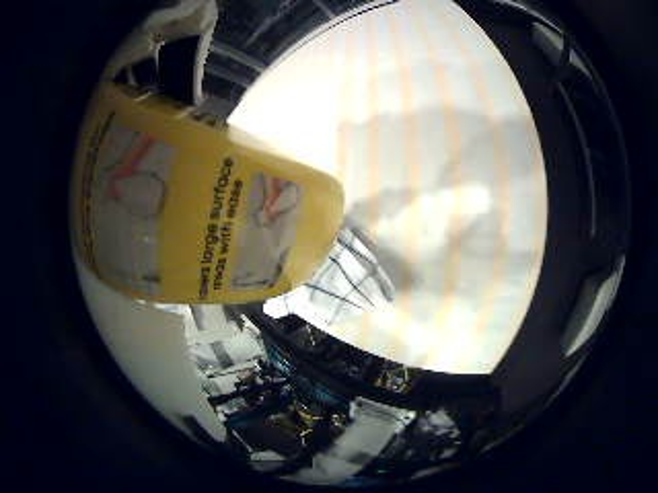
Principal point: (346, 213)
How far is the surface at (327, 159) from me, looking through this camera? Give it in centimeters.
32.3 cm
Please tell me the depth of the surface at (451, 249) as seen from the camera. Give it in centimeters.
19.2 cm
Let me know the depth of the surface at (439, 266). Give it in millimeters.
198 mm
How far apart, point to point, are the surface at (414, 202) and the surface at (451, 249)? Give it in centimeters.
8.9 cm
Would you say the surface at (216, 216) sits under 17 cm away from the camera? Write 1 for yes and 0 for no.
1
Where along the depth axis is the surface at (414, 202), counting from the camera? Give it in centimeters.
22.7 cm
